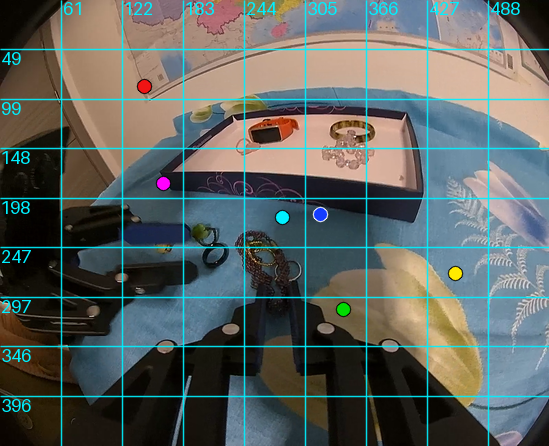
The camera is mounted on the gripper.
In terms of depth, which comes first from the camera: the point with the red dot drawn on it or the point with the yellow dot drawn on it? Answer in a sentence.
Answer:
Closer: the point with the yellow dot drawn on it
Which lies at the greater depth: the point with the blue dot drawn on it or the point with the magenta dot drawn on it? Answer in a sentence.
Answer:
The farther one is the point with the magenta dot drawn on it.
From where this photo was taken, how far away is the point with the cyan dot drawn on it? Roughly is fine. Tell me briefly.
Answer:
0.18 m from the camera.
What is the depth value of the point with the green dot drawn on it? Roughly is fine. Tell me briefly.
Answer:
0.11 m from the camera.
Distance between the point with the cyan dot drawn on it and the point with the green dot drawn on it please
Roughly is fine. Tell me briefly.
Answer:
0.09 m or so.
